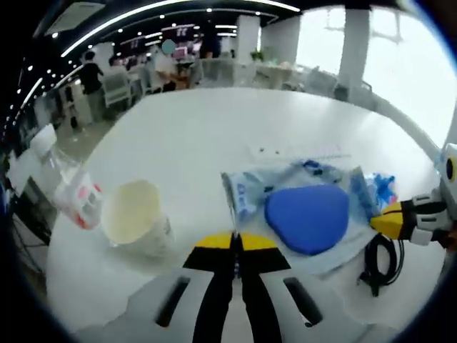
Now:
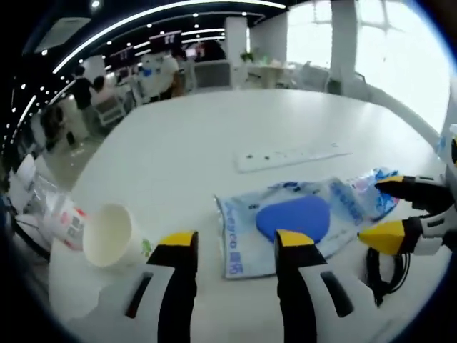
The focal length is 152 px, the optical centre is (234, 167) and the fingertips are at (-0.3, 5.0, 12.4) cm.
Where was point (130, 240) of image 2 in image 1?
[156, 217]
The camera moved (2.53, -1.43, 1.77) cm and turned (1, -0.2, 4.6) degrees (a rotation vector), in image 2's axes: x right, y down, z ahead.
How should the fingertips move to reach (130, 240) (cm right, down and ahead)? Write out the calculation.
In image 1: (156, 217)
Lens distortion: too large to triangulate
Depth ≈ 9.8 cm
Right of the camera ≈ -9.0 cm
Down from the camera ≈ 6.4 cm
Offset = (right, down, depth) − fingertips = (-9.0, 6.4, 9.8) − (-0.3, 5.0, 12.4) = (-8.7, 1.4, -2.6) cm
Would closing now pinch that exact spot? no
